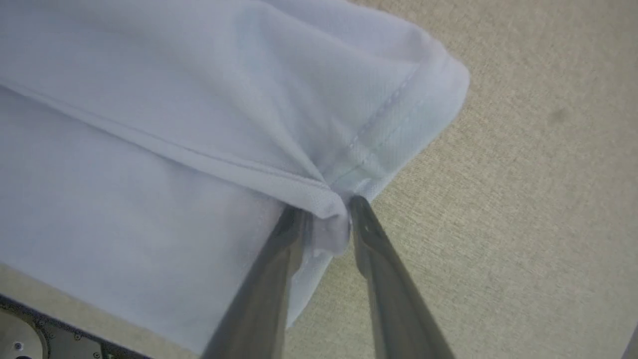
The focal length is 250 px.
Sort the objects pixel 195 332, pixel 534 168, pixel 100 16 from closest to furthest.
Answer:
pixel 100 16 → pixel 195 332 → pixel 534 168

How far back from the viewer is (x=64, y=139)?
9.1 cm

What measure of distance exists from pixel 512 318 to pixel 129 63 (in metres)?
0.225

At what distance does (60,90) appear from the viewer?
88mm

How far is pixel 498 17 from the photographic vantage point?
0.117 m

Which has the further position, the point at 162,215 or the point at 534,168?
the point at 534,168

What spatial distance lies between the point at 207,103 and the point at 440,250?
0.410 ft

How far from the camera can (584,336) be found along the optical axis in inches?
6.11

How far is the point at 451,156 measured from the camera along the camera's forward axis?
11.6cm

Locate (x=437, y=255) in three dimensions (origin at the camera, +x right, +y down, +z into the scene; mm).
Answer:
(59, 38, 122)

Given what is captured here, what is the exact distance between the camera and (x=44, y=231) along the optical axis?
3.72 inches

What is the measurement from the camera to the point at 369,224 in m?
0.081

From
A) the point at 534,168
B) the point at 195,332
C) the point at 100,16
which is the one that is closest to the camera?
the point at 100,16

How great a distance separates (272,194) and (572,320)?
0.678ft

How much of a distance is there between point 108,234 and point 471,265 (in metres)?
0.169

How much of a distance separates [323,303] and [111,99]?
0.123 m

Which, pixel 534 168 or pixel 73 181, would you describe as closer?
pixel 73 181

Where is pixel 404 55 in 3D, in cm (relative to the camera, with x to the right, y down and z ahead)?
(3.3, -4.8, 9.6)

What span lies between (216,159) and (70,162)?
57mm

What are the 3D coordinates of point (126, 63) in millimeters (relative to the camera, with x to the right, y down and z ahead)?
(-73, -44, 90)

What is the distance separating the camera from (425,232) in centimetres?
11.9

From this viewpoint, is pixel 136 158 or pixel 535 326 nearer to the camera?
pixel 136 158

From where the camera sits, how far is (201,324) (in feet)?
0.351
